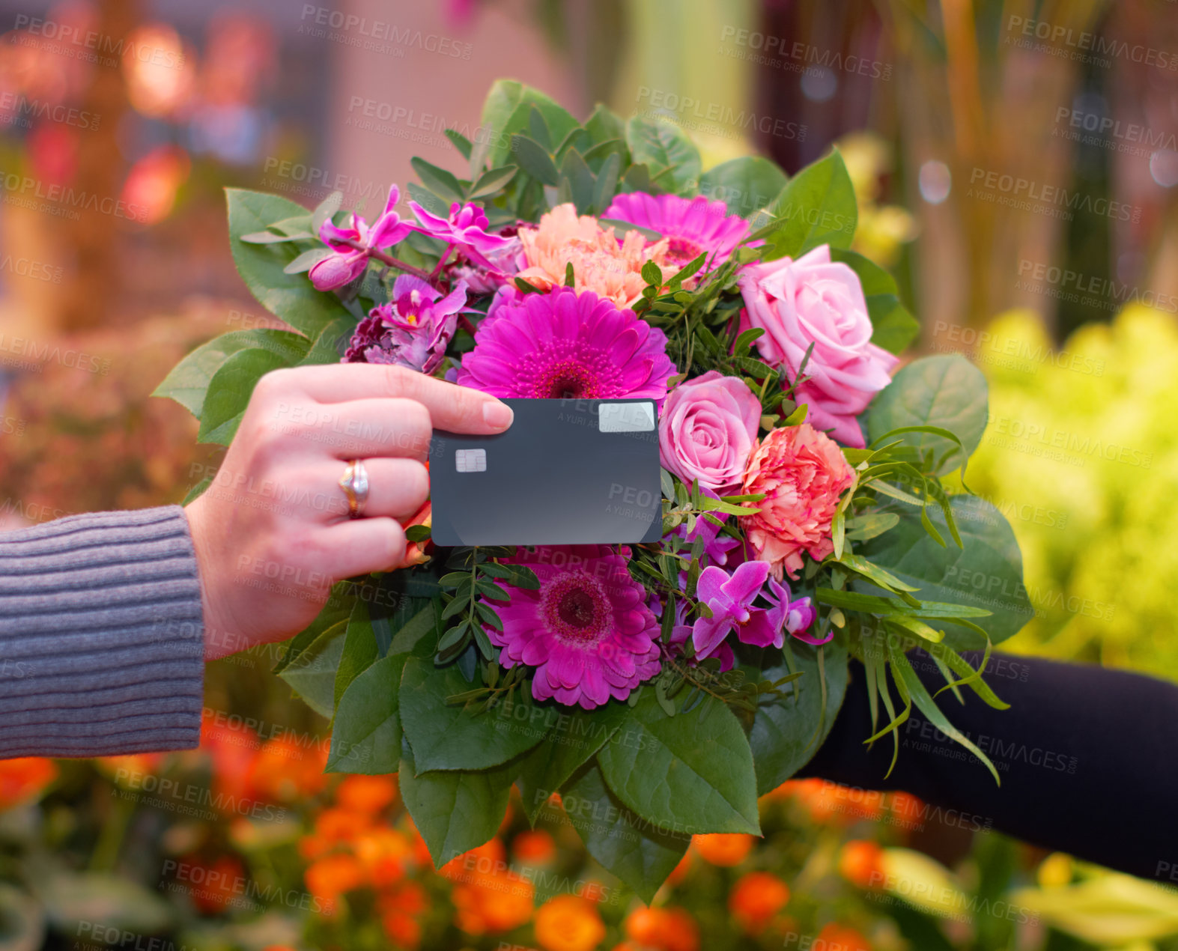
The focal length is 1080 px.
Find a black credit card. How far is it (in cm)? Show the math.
Position in the image: (550, 476)
Endpoints: (430, 493), (656, 462)
Apparent size = √((656 - 430)² + (493 - 462)²) = 228 px
Physical size ≈ 8.2 cm
Distance from the camera = focal length · physical size / apparent size = 1080 · 8.2 / 228 = 38.8 cm
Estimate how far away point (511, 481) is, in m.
0.389
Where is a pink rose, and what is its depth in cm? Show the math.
Position in the image: (822, 324)
Endpoints: (777, 260), (863, 445)
Apparent size = √((863 - 777)² + (445 - 260)²) = 204 px
Physical size ≈ 8.1 cm
Distance from the camera = focal length · physical size / apparent size = 1080 · 8.1 / 204 = 42.9 cm
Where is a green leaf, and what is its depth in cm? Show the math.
Position in the image: (959, 568)
Endpoints: (886, 509), (1032, 613)
Apparent size = √((1032 - 886)² + (613 - 509)²) = 179 px
Physical size ≈ 7.6 cm
Distance from the camera = focal length · physical size / apparent size = 1080 · 7.6 / 179 = 45.9 cm
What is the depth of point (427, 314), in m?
0.410
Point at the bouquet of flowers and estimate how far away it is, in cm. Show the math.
Position in the image: (735, 451)
Endpoints: (423, 162), (806, 758)
Apparent size = √((806 - 423)² + (758 - 162)²) = 708 px
Physical size ≈ 27.7 cm
Distance from the camera = focal length · physical size / apparent size = 1080 · 27.7 / 708 = 42.3 cm
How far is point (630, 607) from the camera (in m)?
0.408
